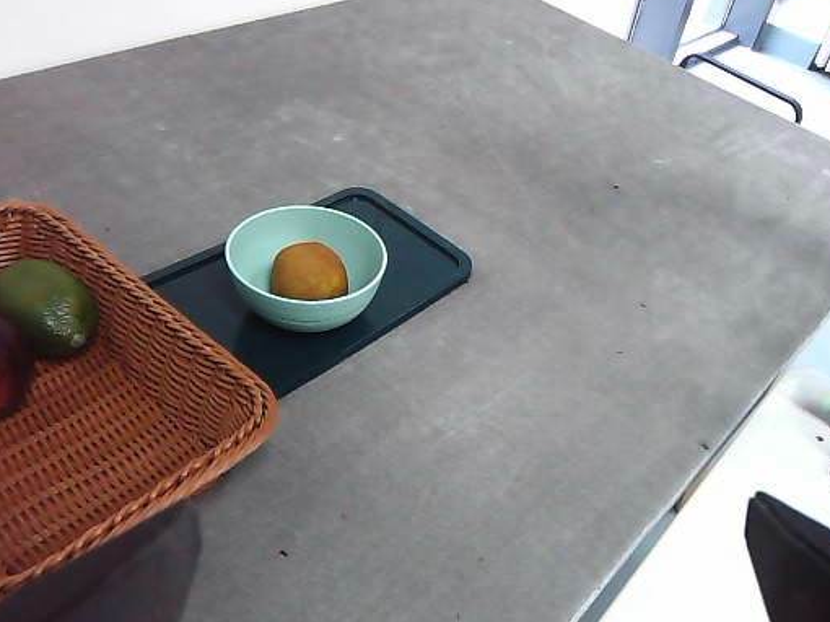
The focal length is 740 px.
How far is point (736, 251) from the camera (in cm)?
77.4
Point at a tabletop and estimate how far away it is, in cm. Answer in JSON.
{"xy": [594, 240], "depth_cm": 74.8}
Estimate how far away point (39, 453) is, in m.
0.463
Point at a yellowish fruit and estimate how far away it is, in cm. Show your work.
Position in the image: (310, 271)
Edge pixels: (272, 271), (345, 271)
Size in pixels = 345 − 272 = 73 px
Real size ≈ 5.6 cm
Depth = focal length × real size / size in pixels = 740 × 5.6 / 73 = 56.8 cm
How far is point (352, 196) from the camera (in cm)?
72.9
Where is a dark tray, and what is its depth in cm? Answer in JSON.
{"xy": [415, 266], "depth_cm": 66.8}
